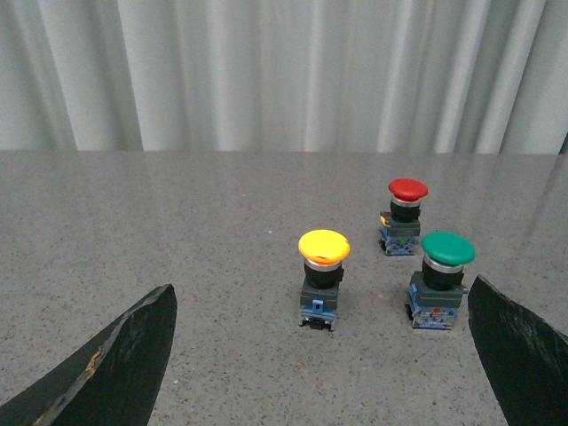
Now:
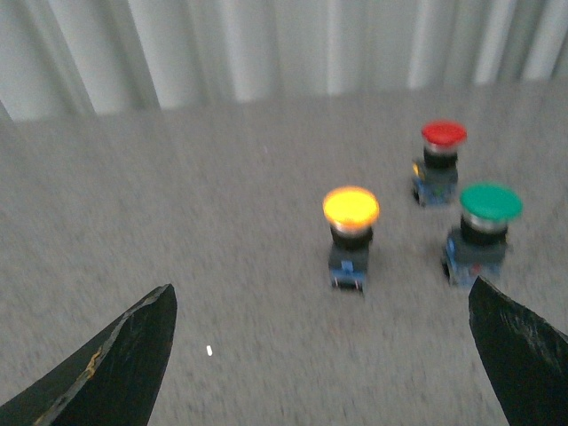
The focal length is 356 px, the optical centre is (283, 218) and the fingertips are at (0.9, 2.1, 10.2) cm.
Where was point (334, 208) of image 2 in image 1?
[309, 245]
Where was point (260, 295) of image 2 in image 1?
[231, 330]
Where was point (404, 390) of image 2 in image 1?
out of view
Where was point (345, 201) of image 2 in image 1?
[319, 239]
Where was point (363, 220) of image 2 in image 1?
[335, 258]
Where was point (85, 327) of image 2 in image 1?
[45, 357]
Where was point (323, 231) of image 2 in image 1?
[295, 272]
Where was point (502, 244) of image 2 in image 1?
[459, 290]
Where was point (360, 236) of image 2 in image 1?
[332, 271]
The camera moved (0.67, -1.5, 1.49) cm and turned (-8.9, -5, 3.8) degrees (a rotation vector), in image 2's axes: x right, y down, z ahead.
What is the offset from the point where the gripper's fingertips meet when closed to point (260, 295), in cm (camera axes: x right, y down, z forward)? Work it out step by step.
In image 1: (231, 330)
Lens distortion: small
With the camera's turn undone = (231, 330) rotated by (8.9, 5, -3.8) degrees = (269, 273)
Disparity in y = 273 - 295 = -22 px
Pixels from centre = 273 - 218 = 55 px
Depth = (focal length × move down - pixels from centre × move ahead) / disparity = (356 × (-1.5) - 55 × 1.49) / (-22) = (-534 - 81.95) / (-22) = -615.95 / (-22) = 28.0 cm
Right of the camera = (x - centre x) × depth / focal length = (260 - 283) × 28.0 / 356 = -1.8 cm
Down from the camera = (y - centre y) × depth / focal length = (295 - 218) × 28.0 / 356 = 6.1 cm
From the fingertips = (right, down, depth) - fingertips = (-1.8, 6.1, 28.0) - (0.9, 2.1, 10.2) = (-2.7, 4.0, 17.8) cm
Between the fingers? no
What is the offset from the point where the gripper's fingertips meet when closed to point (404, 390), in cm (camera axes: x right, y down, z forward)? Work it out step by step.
In image 1: out of view, so can't triangulate
Estimated depth ≈ 21.5 cm
Right of the camera ≈ 7.4 cm
Down from the camera ≈ 10.6 cm
From the fingertips = (right, down, depth) - fingertips = (7.4, 10.6, 21.5) - (0.9, 2.1, 10.2) = (6.5, 8.5, 11.3) cm
Between the fingers? no
